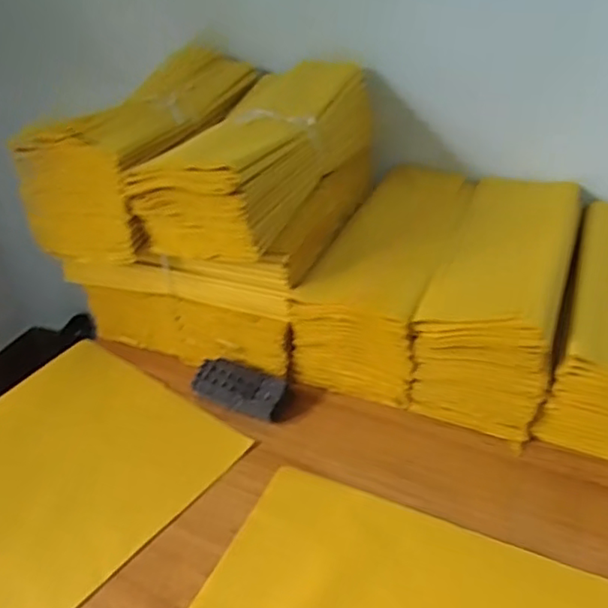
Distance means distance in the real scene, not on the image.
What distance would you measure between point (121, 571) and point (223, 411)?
186mm

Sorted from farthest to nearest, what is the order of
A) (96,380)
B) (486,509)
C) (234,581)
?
(96,380) → (486,509) → (234,581)

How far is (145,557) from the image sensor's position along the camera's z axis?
1.673ft

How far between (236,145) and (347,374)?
265mm

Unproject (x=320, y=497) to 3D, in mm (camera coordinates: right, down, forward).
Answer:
(15, 180, 548)

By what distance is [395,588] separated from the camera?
0.475 metres

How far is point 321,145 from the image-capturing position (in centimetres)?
66.2

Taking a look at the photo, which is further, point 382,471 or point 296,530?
point 382,471

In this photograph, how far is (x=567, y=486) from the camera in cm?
53.6

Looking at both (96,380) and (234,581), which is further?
(96,380)

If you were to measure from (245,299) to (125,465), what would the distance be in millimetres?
207

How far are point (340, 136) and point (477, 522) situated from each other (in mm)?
442

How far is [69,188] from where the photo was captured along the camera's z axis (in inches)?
24.20

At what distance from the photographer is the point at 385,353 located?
59.2 cm

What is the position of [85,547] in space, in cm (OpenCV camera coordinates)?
(-19.3, 21.4, 51.9)

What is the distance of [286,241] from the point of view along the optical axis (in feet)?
1.955

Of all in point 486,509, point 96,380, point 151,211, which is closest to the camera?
point 486,509

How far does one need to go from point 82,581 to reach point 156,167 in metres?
0.374

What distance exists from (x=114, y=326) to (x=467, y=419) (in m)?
0.448

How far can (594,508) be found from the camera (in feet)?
1.695

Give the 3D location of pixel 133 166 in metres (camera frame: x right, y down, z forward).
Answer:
(-0.169, -0.137, 0.585)

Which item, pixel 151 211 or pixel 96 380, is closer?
pixel 151 211

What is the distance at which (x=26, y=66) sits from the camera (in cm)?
122.5
